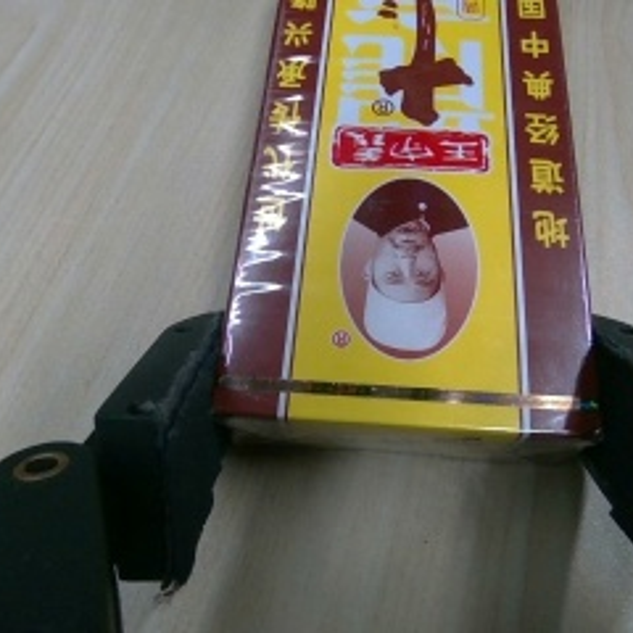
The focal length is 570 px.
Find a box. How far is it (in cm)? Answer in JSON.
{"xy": [407, 323], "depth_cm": 8.0}
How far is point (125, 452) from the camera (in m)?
0.065
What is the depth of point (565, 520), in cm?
10.2
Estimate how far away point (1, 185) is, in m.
0.132
